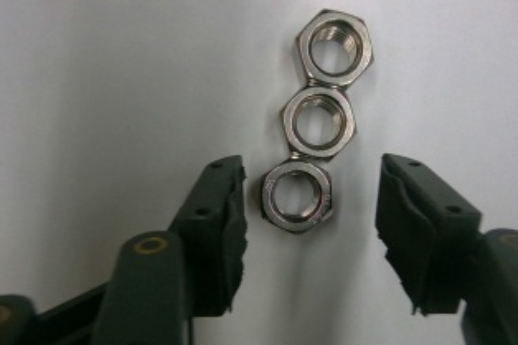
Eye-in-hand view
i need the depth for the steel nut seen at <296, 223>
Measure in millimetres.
approx. 109 mm

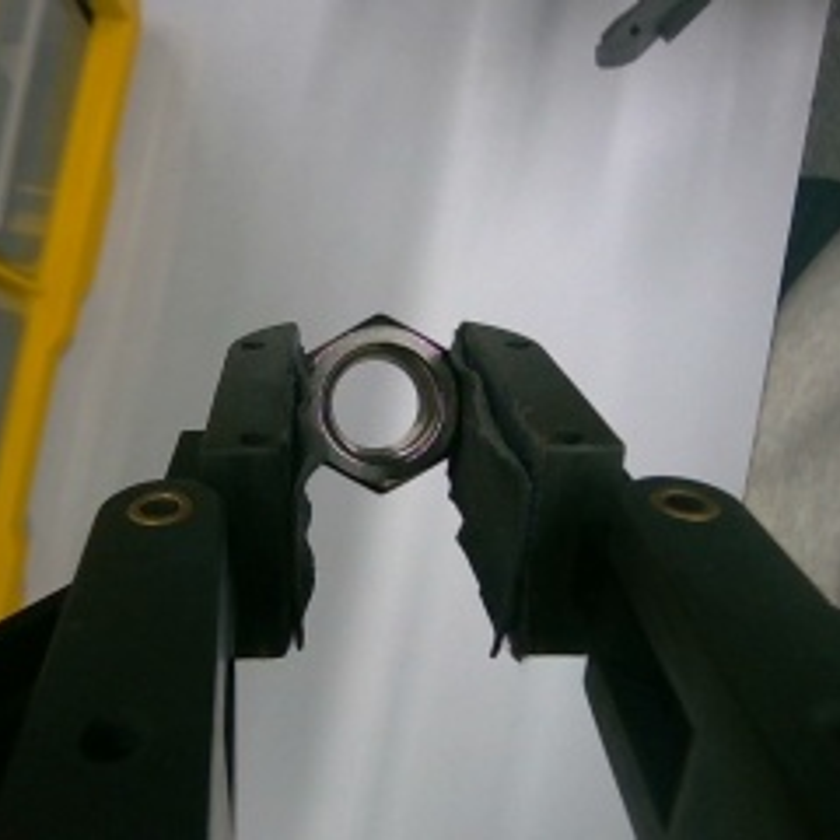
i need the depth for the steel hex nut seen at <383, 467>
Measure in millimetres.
approx. 99 mm

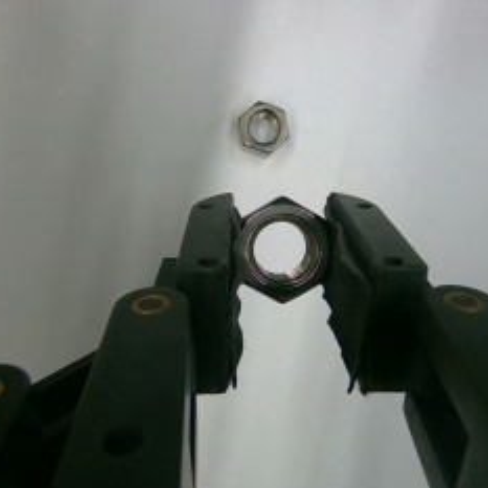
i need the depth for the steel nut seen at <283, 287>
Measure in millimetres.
approx. 102 mm

